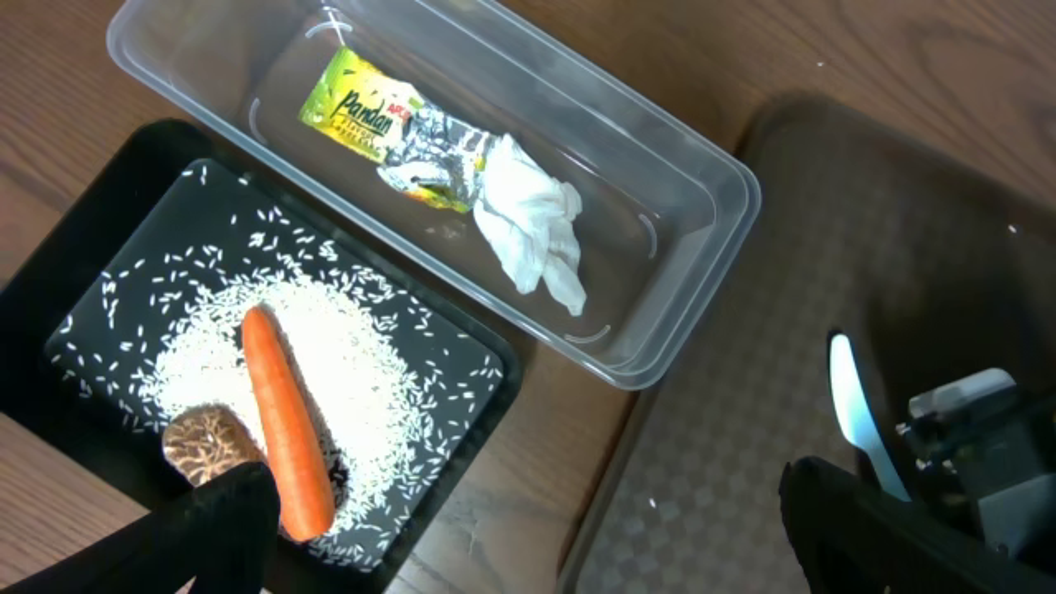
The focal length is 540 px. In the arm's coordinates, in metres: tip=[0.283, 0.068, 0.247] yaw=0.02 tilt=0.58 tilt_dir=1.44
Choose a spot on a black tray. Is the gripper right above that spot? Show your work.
Black tray: pixel (53, 289)
Spot straight below the gripper: (491, 396)
Offset right in the image ~ -0.272 m
Offset up in the image ~ 0.064 m
Image right, in the arm's axes = (cos(yaw), sin(yaw)) = (cos(0.02), sin(0.02)) = (1.000, 0.020)
Image up, in the arm's axes = (-sin(yaw), cos(yaw)) = (-0.020, 1.000)
Move = offset right * image right + offset up * image up = -0.272 * (1.000, 0.020) + 0.064 * (-0.020, 1.000) = (-0.273, 0.059) m
Goal = tip + move = (0.283, 0.068) + (-0.273, 0.059) = (0.010, 0.127) m
Distance to move = sqrt((-0.273)**2 + 0.059**2) = 0.279 m
Lined up (within 0.02 m)? 0.279 >= 0.02, so no
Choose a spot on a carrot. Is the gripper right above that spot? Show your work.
Carrot: pixel (294, 454)
Spot straight below the gripper: (491, 396)
Offset right in the image ~ -0.116 m
Offset up in the image ~ -0.033 m
Image right, in the arm's axes = (cos(yaw), sin(yaw)) = (cos(0.02), sin(0.02)) = (1.000, 0.020)
Image up, in the arm's axes = (-sin(yaw), cos(yaw)) = (-0.020, 1.000)
Move = offset right * image right + offset up * image up = -0.116 * (1.000, 0.020) + (-0.033) * (-0.020, 1.000) = (-0.115, -0.035) m
Goal = tip + move = (0.283, 0.068) + (-0.115, -0.035) = (0.168, 0.033) m
Distance to move = sqrt((-0.115)**2 + (-0.035)**2) = 0.120 m
Lined up (within 0.02 m)? 0.120 >= 0.02, so no
